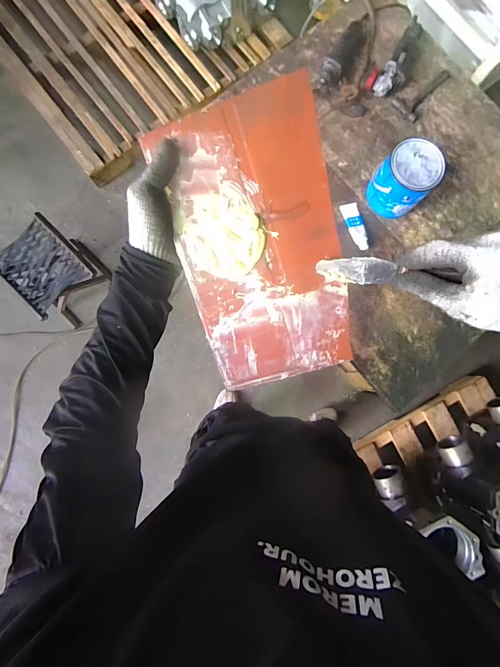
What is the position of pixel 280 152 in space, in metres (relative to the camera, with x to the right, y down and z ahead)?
(0.031, -0.183, 0.342)

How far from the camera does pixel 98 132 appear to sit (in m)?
1.34

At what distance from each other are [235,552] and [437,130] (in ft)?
4.26

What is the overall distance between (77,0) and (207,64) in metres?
0.56

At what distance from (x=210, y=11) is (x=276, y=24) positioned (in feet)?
1.03

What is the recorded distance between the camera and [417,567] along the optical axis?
0.904ft

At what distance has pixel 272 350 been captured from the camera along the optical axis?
1.279 feet

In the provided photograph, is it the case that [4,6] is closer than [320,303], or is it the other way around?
[320,303]

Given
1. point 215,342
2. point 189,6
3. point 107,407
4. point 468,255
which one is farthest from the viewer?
point 189,6

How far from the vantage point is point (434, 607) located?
0.786ft

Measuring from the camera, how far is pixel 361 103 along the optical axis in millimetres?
1067

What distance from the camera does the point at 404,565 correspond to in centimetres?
27.4

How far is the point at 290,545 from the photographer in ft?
0.94

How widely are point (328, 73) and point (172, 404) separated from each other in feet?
4.23

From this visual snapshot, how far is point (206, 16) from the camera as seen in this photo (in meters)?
1.29

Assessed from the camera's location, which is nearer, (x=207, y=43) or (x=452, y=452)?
(x=452, y=452)

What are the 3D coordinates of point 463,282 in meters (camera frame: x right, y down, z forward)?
(0.199, -0.048, 0.315)

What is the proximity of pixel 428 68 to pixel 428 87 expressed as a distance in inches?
3.03

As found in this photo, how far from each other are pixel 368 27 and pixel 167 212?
3.934 ft

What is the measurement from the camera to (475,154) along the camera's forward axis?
1.07m

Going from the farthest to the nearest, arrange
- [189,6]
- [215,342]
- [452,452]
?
[189,6], [452,452], [215,342]

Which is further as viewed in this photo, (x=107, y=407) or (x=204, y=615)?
(x=107, y=407)

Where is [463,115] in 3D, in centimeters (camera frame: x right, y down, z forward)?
(68.3, -69.9, 108.1)
